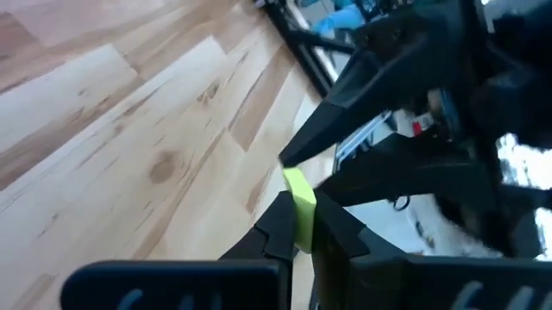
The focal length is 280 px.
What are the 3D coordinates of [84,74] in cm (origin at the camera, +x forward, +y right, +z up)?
(22.5, -15.7, 6.8)

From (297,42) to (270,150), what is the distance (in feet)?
0.933

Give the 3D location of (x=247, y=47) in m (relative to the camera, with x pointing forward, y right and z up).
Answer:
(0.440, -0.047, 0.174)

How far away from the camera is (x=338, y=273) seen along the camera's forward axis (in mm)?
65

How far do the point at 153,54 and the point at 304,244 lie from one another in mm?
272

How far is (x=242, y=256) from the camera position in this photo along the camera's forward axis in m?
0.059

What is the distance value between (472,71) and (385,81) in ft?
0.123

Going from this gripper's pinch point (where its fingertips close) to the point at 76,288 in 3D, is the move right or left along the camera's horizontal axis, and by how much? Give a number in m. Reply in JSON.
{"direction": "left", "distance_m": 0.036}

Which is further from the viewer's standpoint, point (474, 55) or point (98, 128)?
point (98, 128)

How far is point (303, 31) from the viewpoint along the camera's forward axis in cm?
55.0

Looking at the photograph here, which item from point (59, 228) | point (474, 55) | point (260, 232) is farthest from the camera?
point (59, 228)

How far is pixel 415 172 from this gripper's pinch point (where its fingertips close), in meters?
0.061

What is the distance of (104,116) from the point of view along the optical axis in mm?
227

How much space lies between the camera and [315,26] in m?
0.546

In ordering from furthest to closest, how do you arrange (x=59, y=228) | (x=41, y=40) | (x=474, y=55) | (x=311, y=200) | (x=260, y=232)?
(x=41, y=40) > (x=59, y=228) > (x=474, y=55) > (x=311, y=200) > (x=260, y=232)

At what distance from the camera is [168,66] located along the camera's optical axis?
0.298 meters

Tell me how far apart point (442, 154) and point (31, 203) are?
0.240 metres

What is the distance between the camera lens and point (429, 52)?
0.116m

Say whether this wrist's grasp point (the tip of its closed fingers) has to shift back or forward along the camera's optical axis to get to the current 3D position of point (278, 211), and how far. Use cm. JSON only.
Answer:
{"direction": "back", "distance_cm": 2.4}

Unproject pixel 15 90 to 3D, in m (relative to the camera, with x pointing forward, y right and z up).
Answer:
(0.186, -0.176, 0.045)

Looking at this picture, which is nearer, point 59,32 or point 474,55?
point 474,55

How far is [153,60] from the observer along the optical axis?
0.934 feet

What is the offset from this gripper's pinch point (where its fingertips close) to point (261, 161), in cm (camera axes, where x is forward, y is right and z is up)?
(26.4, -3.2, 1.4)

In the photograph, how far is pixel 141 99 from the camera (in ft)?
0.851

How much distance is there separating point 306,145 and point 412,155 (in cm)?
5.6

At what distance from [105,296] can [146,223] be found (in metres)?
0.212
